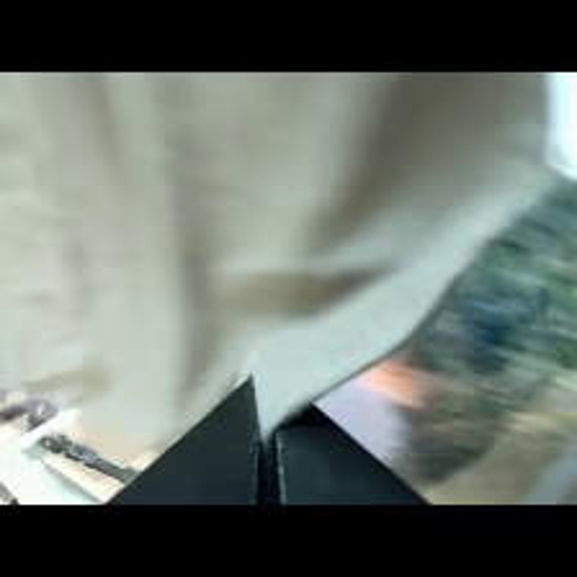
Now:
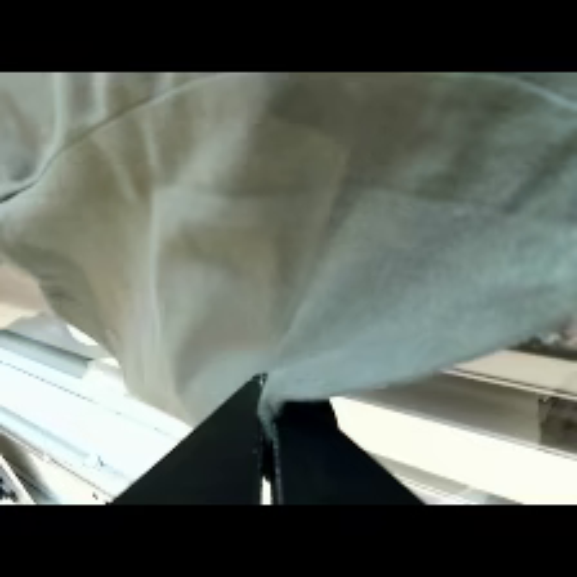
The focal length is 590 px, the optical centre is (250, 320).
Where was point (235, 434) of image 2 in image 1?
on the gripper
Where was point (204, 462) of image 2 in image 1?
on the gripper
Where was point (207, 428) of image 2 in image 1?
on the gripper
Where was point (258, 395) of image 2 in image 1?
on the gripper
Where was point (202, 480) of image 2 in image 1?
on the gripper
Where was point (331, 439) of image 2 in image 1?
on the gripper
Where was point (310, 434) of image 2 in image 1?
on the gripper
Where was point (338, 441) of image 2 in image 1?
on the gripper
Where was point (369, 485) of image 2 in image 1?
on the gripper
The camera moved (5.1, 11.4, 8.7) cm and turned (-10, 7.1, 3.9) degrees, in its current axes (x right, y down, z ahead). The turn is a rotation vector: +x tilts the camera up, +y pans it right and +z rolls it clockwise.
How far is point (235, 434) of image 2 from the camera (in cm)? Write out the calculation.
Match in image 1: it moves with the camera, so can't triangulate
Depth ≈ 12.5 cm
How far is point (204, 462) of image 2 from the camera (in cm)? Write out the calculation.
Match in image 1: it moves with the camera, so can't triangulate
Depth ≈ 11.2 cm
